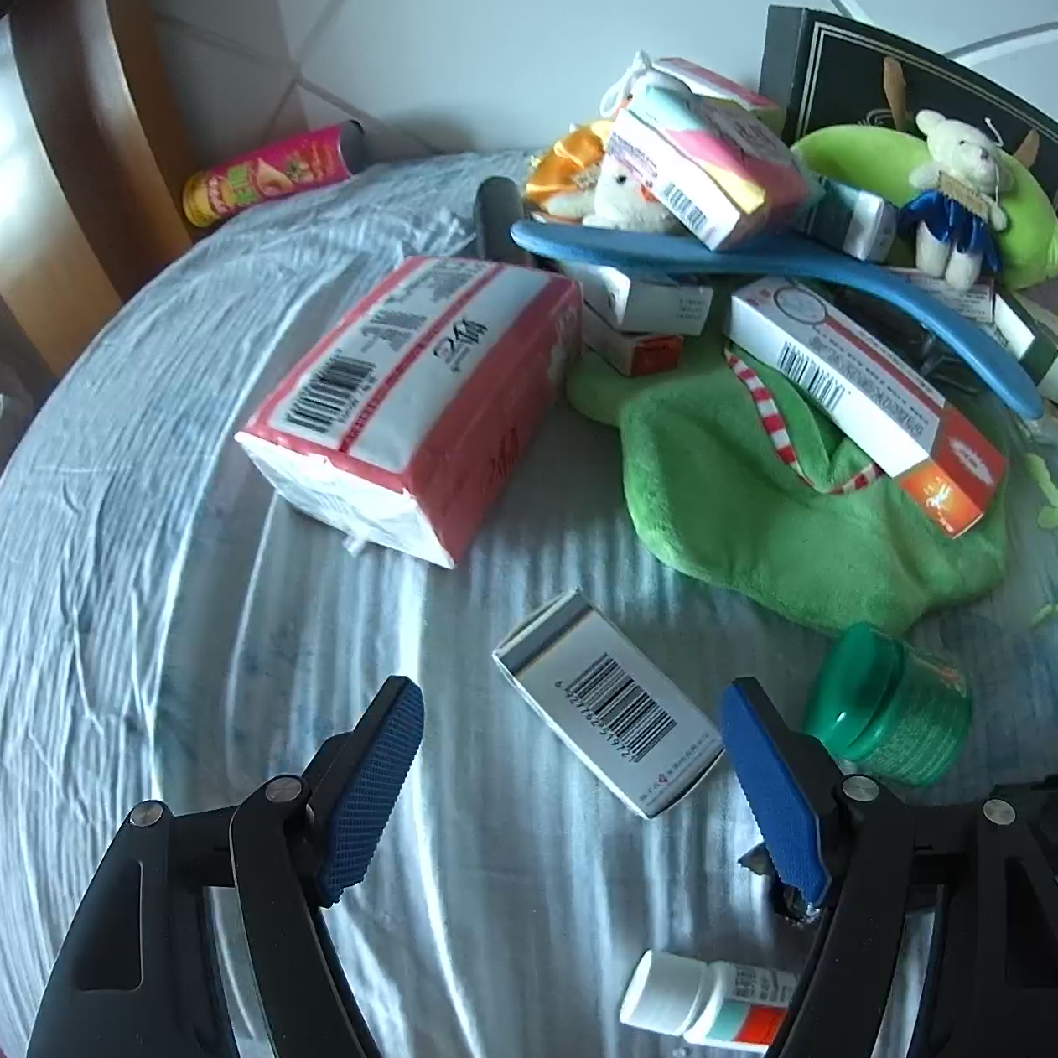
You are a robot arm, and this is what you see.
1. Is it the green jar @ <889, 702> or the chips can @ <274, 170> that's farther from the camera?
The chips can.
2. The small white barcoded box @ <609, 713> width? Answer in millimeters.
~31 mm.
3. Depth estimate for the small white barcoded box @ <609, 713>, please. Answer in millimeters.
~127 mm.
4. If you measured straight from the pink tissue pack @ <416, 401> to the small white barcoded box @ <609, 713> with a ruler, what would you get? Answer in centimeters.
~10.4 cm.
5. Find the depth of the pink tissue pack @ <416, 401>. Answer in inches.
~5.7 in.
